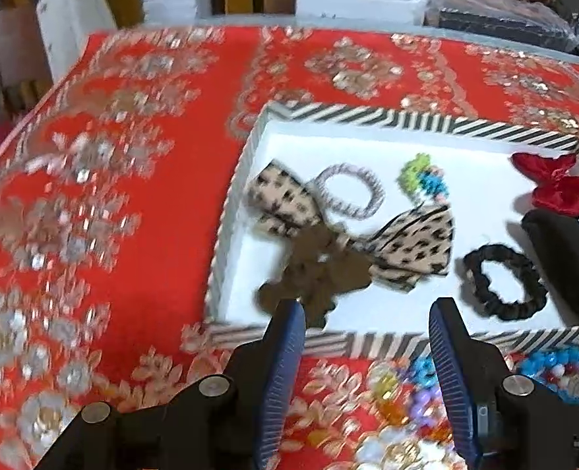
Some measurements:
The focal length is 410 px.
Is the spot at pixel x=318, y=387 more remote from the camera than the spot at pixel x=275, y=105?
Nope.
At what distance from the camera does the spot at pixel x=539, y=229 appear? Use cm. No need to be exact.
27 cm.
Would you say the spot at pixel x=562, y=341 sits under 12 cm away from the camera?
Nope.
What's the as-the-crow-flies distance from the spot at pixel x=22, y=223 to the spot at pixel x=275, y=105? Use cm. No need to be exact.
27 cm.
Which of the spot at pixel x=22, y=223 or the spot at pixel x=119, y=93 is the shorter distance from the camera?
The spot at pixel x=22, y=223.
